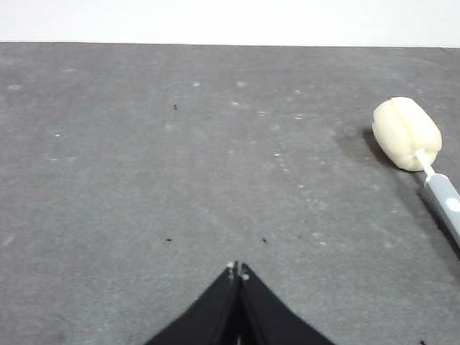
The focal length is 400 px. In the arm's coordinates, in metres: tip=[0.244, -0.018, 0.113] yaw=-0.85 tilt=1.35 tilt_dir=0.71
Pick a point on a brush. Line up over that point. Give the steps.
Brush: pixel (441, 191)
Where the gripper would land: below the picture
Offset right in the picture ≈ 0.171 m
Offset up in the picture ≈ 0.190 m
Picture right, in the arm's axes = (cos(yaw), sin(yaw)) = (cos(-0.85), sin(-0.85)) = (0.660, -0.751)
Picture up, in the arm's axes = (-sin(yaw), cos(yaw)) = (0.751, 0.660)
Move = offset right · picture right + offset up · picture up = 0.171 · (0.660, -0.751) + 0.190 · (0.751, 0.660) = (0.256, -0.003) m
Goal = tip + move = (0.244, -0.018) + (0.256, -0.003) = (0.500, -0.021) m
Length of the move = √(0.256² + (-0.003)²) = 0.256 m
Lined up before the move (within 0.02 m)? 0.256 ≥ 0.02, so no
